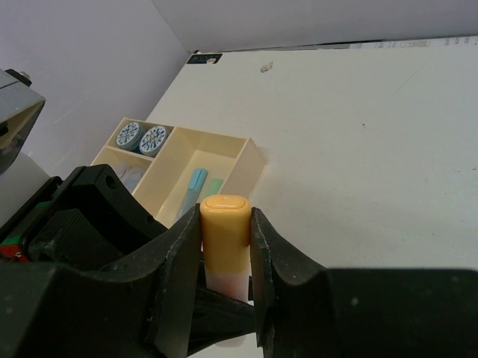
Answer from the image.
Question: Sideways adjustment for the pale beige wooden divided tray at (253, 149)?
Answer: Right by 26 millimeters.

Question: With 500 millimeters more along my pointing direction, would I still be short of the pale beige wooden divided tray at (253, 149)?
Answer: No.

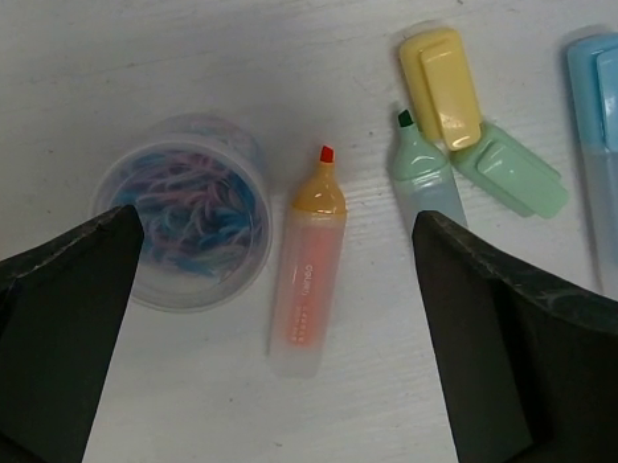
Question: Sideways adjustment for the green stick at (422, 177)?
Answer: Right by 56 millimeters.

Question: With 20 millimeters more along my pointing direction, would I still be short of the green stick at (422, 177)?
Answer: Yes.

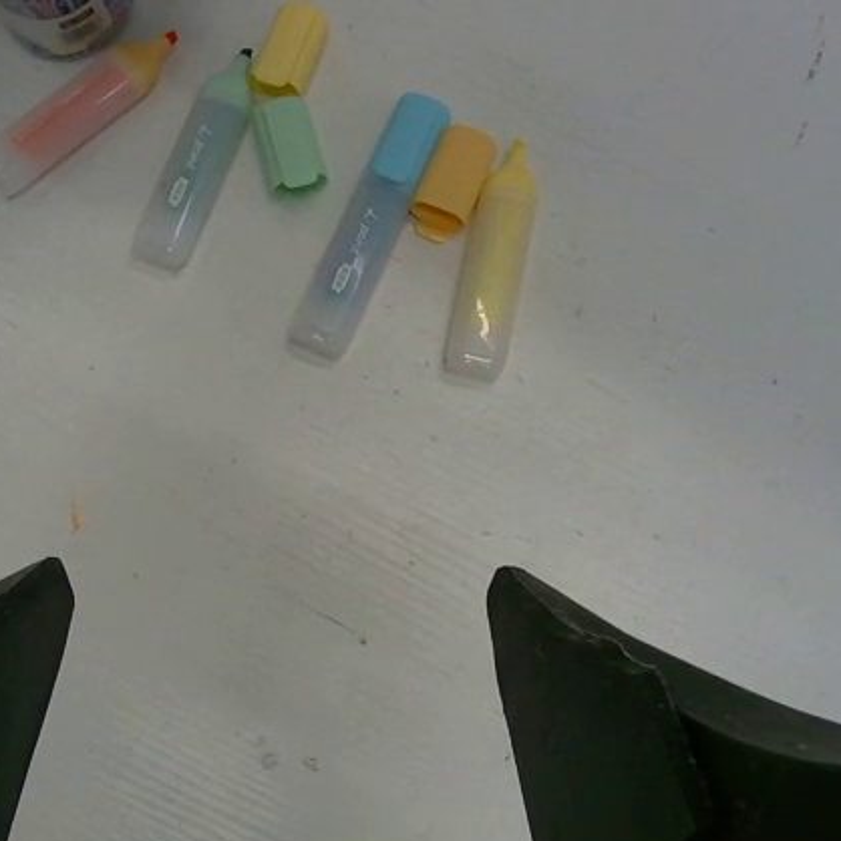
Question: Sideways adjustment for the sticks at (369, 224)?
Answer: Right by 28 millimeters.

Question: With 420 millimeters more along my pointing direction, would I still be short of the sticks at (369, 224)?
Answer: No.

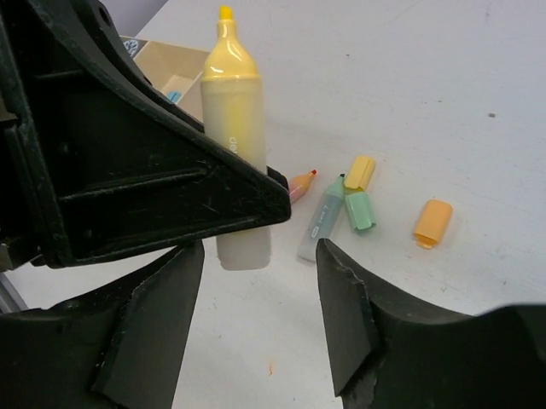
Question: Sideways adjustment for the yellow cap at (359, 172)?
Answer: Right by 97 millimeters.

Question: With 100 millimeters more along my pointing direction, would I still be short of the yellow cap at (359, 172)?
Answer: Yes.

